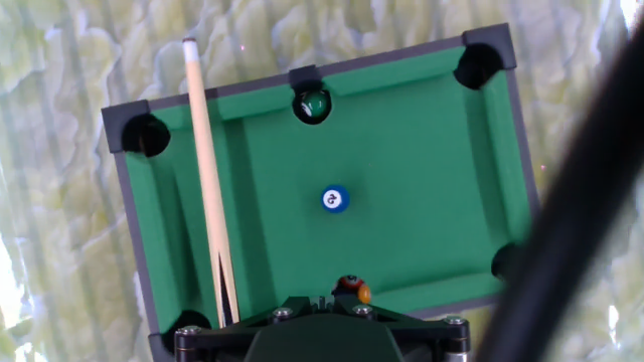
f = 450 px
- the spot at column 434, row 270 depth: 0.393 metres
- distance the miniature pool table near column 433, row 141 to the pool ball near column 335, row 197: 0.100 metres
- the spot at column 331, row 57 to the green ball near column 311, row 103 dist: 0.073 metres
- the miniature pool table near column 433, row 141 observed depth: 0.392 metres
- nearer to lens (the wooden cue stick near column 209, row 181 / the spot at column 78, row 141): the wooden cue stick near column 209, row 181
